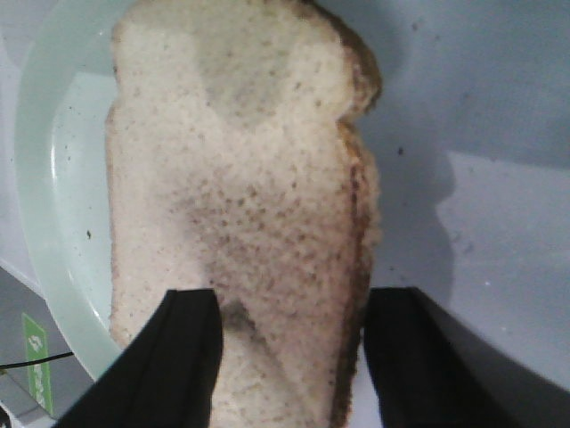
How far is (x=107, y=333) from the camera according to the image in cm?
21.0

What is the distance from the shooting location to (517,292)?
0.324ft

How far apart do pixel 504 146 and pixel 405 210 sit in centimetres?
2.7

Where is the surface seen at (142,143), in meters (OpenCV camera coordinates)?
(-0.043, -0.018, 0.130)

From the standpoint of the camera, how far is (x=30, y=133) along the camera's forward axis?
216 millimetres

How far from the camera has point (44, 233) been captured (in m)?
0.22

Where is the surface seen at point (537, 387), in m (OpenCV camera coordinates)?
(0.040, 0.029, 0.071)

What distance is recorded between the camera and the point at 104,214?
0.639ft

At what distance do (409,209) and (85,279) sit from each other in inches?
6.69

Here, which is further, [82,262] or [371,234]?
[82,262]

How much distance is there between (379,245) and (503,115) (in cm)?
4.4

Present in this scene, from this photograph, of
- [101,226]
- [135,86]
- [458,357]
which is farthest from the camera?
[101,226]

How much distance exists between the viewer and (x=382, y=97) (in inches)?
4.37

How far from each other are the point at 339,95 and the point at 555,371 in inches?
3.00

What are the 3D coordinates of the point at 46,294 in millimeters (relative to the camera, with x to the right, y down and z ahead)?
(-124, 46, 226)

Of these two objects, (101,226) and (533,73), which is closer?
(533,73)

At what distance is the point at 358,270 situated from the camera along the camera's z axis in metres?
0.10

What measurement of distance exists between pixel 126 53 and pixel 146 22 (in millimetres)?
13

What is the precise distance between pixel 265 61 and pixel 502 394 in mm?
78

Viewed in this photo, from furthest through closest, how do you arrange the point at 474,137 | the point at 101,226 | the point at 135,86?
the point at 101,226 → the point at 135,86 → the point at 474,137

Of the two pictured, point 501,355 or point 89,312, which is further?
point 89,312

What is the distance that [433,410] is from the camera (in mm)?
76

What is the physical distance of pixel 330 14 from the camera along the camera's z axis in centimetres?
9.4
